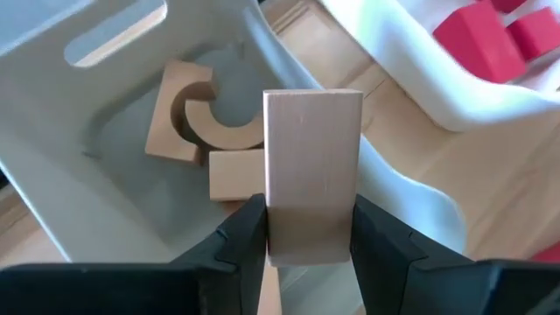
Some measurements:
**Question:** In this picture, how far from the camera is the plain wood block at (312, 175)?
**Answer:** 9.0 centimeters or so.

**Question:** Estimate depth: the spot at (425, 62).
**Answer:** 18.4 centimeters from the camera.

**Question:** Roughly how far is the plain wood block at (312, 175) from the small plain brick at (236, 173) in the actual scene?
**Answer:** Close to 9.1 centimeters.

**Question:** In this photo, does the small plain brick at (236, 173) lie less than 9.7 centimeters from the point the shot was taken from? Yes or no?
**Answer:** No.

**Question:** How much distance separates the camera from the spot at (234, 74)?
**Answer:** Roughly 21.0 centimeters.

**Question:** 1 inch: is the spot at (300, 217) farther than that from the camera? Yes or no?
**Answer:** Yes.

